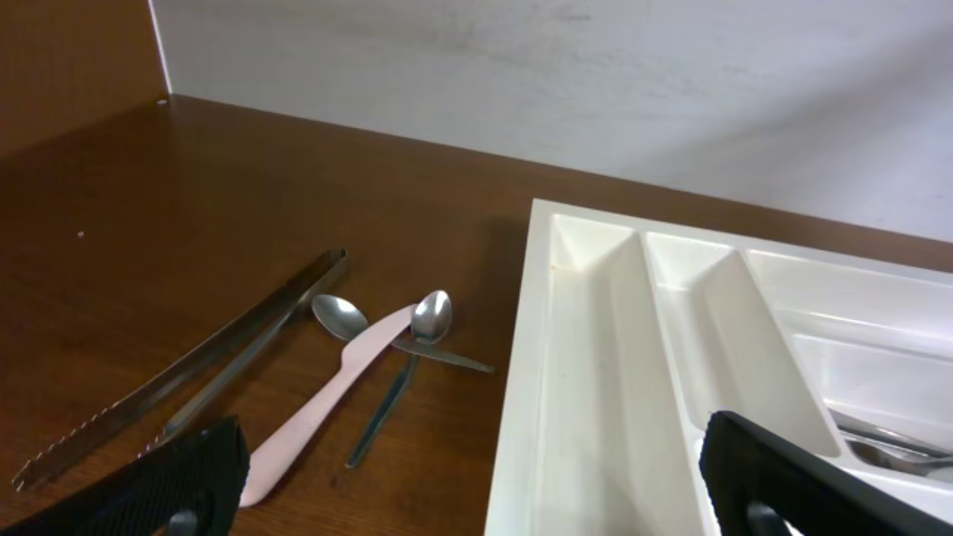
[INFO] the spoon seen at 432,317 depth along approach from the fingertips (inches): 8
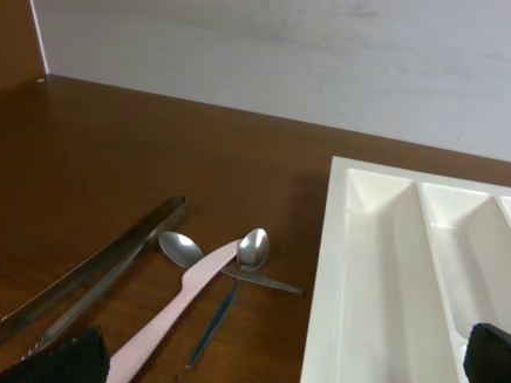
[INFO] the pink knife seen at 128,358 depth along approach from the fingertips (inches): 4
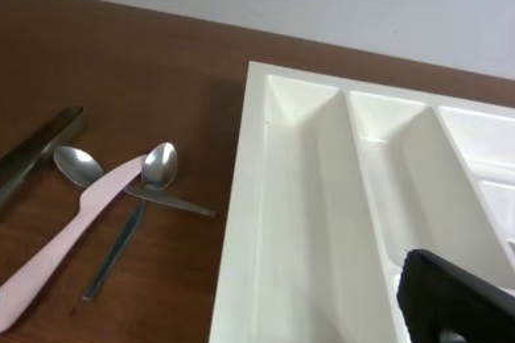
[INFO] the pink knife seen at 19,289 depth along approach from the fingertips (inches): 4
